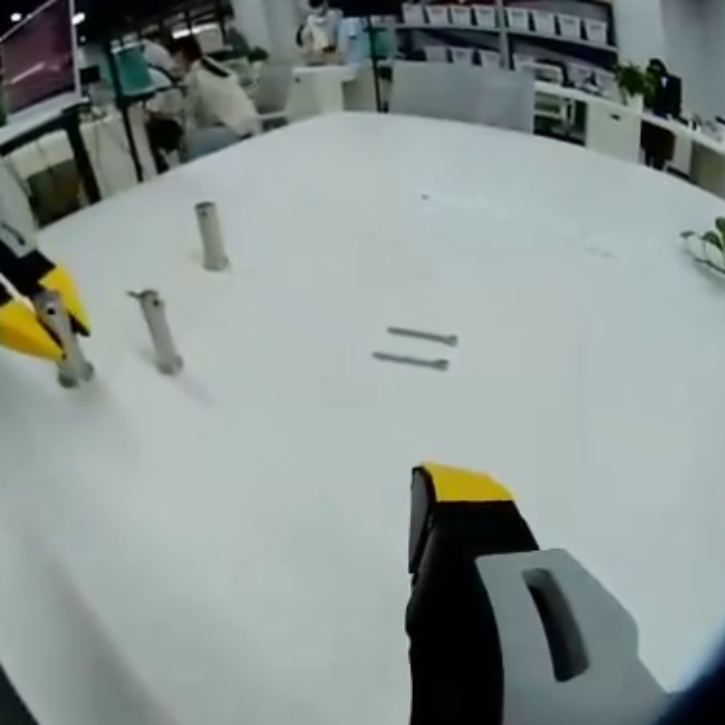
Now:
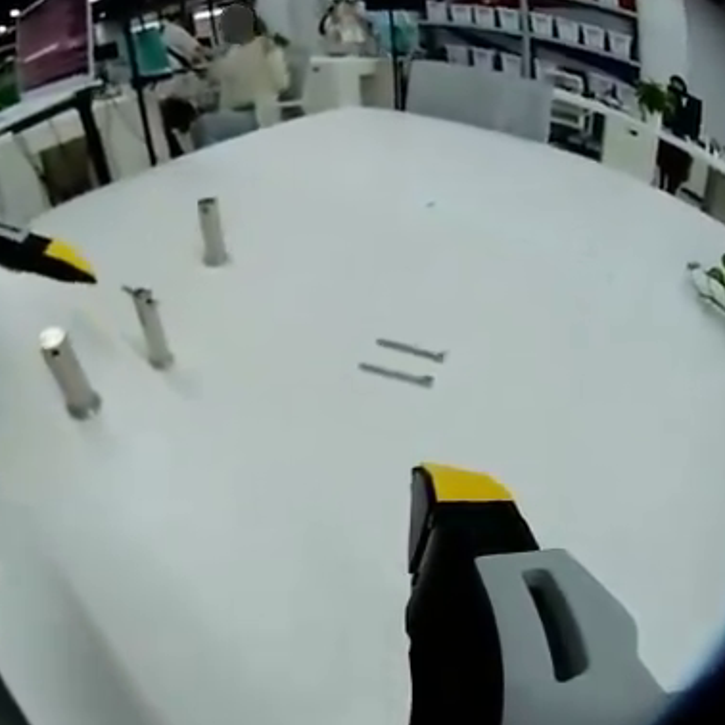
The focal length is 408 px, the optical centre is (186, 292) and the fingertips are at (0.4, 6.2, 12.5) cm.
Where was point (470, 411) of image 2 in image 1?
[486, 391]
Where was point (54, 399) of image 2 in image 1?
[59, 402]
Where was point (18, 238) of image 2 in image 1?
[19, 252]
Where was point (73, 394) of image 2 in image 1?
[79, 397]
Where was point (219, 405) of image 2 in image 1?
[231, 404]
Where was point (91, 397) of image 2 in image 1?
[96, 401]
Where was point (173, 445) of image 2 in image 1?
[186, 446]
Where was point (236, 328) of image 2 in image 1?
[243, 328]
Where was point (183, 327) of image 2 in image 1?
[188, 333]
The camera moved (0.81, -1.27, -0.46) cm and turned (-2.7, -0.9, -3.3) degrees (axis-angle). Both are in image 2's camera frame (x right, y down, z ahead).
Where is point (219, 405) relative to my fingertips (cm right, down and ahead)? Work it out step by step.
Same point in image 1: (231, 404)
Lens distortion: small
With the camera's turn undone = (231, 404) rotated by (2.7, 0.9, 3.3) degrees = (231, 386)
Shift in y = 386 - 405 = -19 px
Pixels from centre = 386 - 292 = 94 px
Depth = (focal length * move down - pixels from centre * move ahead) / shift = (408 * (-1.27) - 94 * (-0.46)) / (-19) = (-518.16 - (-43.24)) / (-19) = -474.92 / (-19) = 25.0 cm
Right of the camera ≈ 2.1 cm
Down from the camera ≈ 7.1 cm
From the fingertips = (right, down, depth) - fingertips = (2.1, 7.1, 25.0) - (0.4, 6.2, 12.5) = (1.7, 0.9, 12.5) cm
If I closed now, would that point be between the fingertips? no
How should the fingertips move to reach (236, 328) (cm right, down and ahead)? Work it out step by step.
Same point in image 1: (243, 328)
Lens distortion: small
With the camera's turn undone = (243, 328) rotated by (2.7, 0.9, 3.3) degrees = (248, 312)
Shift in y = 312 - 328 = -16 px
Pixels from centre = 312 - 292 = 20 px
Depth = (focal length * move down - pixels from centre * move ahead) / shift = (408 * (-1.27) - 20 * (-0.46)) / (-16) = (-518.16 - (-9.2)) / (-16) = -508.96 / (-16) = 31.8 cm
Right of the camera = (x - centre x) * depth / focal length = (236 - 186) * 31.8 / 408 = 3.9 cm
Down from the camera = (y - centre y) * depth / focal length = (328 - 292) * 31.8 / 408 = 2.8 cm
From the fingertips = (right, down, depth) - fingertips = (3.9, 2.8, 31.8) - (0.4, 6.2, 12.5) = (3.5, -3.4, 19.3) cm
If I closed now, would that point be between the fingertips? no
